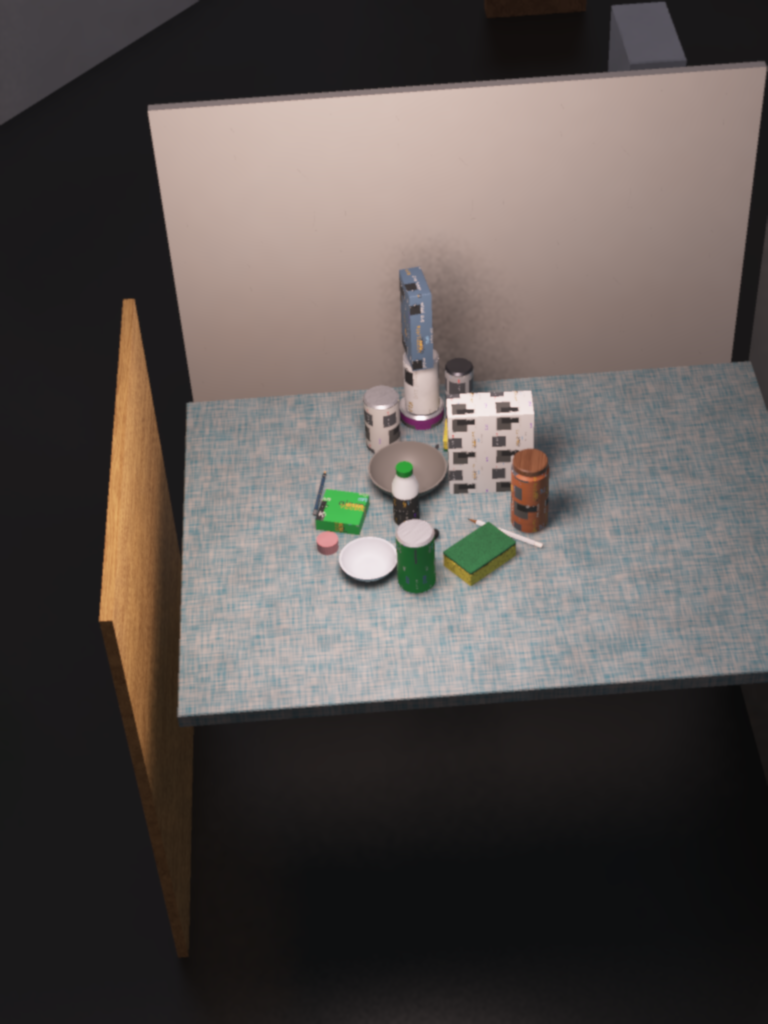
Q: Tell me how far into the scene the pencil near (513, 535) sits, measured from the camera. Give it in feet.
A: Roughly 10.1 ft
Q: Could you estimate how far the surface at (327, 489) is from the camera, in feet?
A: Roughly 10.4 ft
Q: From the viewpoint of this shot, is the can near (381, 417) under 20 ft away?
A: Yes
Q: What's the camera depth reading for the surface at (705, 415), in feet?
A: Roughly 10.8 ft
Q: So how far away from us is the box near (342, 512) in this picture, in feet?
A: Roughly 10.2 ft
